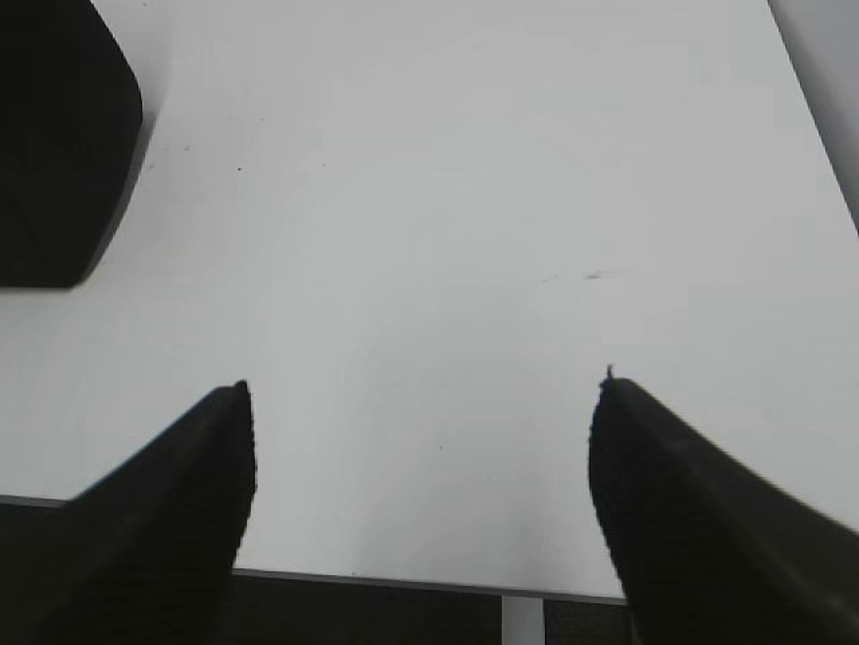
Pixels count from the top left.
How far must you still advance to be level with the black fabric seen at column 70, row 104 (inches)?
Answer:
approximately 10.4 in
Does reaching the black fabric seen at column 70, row 104 mean moving the hand left or right?
Answer:
left
